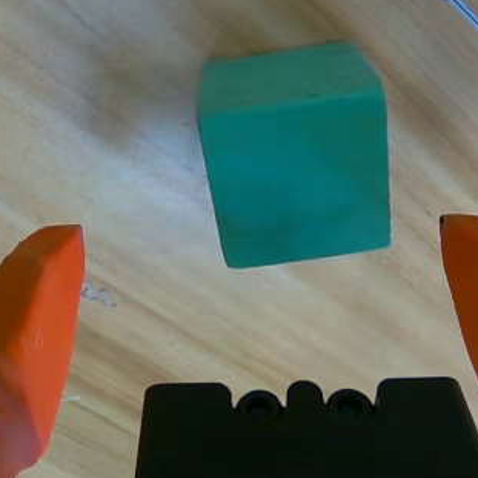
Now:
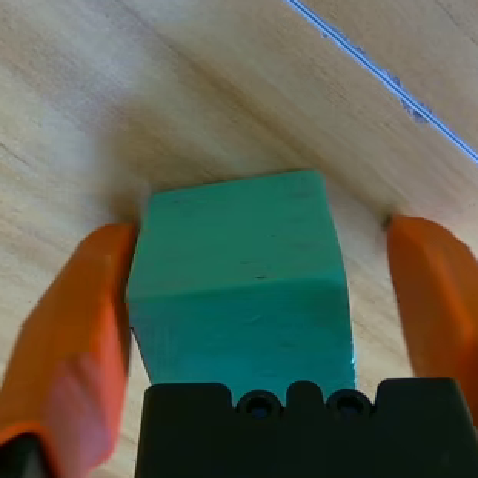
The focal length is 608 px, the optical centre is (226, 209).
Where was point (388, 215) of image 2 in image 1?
[413, 89]
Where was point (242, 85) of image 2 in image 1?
out of view
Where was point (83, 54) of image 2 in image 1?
out of view
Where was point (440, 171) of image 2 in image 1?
[456, 45]
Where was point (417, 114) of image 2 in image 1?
out of view
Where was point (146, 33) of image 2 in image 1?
out of view
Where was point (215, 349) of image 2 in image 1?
[272, 162]
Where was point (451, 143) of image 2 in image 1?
[466, 18]
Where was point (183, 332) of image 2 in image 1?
[245, 146]
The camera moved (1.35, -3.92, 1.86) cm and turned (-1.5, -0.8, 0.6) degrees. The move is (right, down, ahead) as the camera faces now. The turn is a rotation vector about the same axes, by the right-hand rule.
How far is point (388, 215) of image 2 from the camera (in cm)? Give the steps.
Match in image 1: (413, 89)
Lens distortion: small
Corrected for the turn = (413, 89) rotated by (1.5, 0.8, -0.6) degrees = (422, 70)
Shift in y = 70 - 215 = -145 px
Pixels from centre = 70 - 209 = -139 px
Depth = (focal length * move down - pixels from centre * move ahead) / shift = (608 * (-3.92) - (-139) * 1.86) / (-145) = (-2383.36 - (-258.54)) / (-145) = -2124.82 / (-145) = 14.7 cm
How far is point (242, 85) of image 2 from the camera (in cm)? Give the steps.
Match in image 1: out of view, so can't triangulate
Estimated depth: about 12.8 cm
